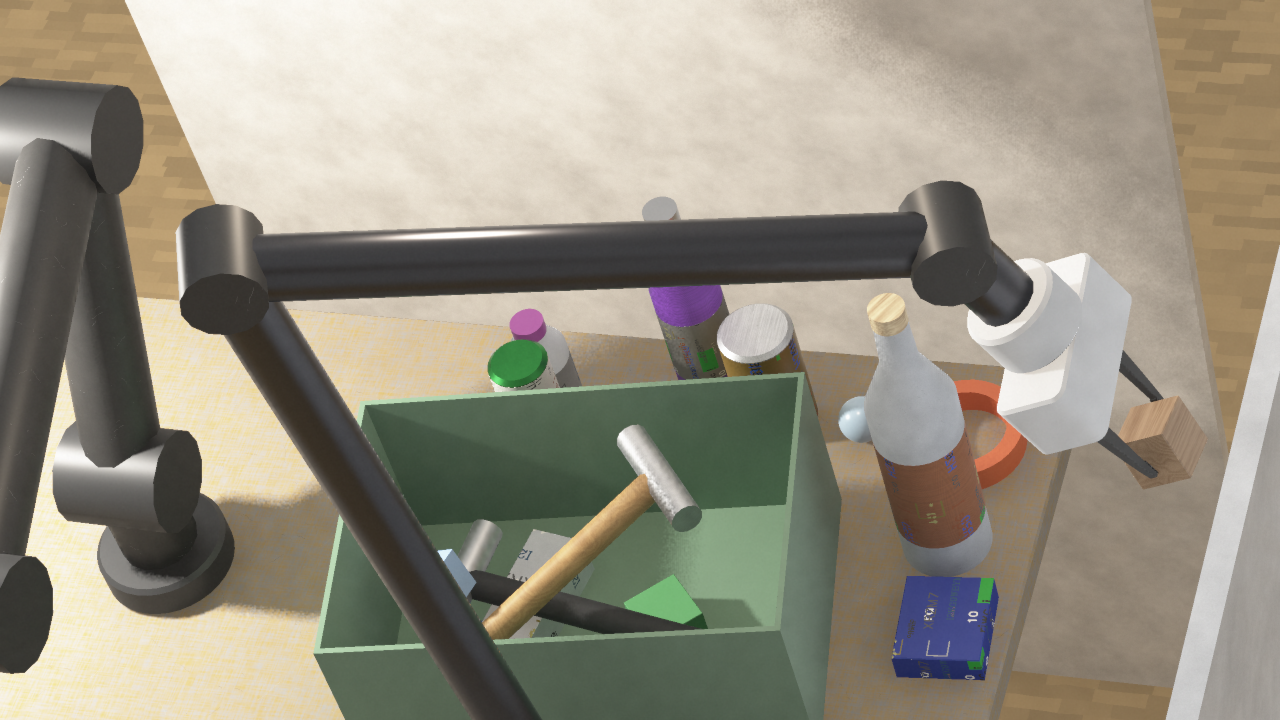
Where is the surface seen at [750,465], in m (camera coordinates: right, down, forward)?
(0.093, 0.089, 3.275)

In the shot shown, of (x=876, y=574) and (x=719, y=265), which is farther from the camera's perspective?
(x=876, y=574)

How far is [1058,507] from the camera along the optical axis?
401.9 centimetres

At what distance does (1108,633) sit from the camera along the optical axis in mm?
4172

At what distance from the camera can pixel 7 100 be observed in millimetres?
3158

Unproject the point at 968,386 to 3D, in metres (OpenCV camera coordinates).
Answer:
(0.280, 0.023, 3.324)

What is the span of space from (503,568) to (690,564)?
165 millimetres

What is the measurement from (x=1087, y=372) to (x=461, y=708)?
2.292ft

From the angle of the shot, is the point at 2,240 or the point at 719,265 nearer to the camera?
the point at 719,265

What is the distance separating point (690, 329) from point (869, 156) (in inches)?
16.66

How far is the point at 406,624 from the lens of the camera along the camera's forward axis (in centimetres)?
331.9

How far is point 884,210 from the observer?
12.214ft

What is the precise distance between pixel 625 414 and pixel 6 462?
1.785ft

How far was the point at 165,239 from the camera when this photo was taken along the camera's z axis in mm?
5009

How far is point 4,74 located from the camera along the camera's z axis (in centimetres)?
528.4

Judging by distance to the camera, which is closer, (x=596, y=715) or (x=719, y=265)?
(x=719, y=265)

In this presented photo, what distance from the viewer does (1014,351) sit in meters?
2.671
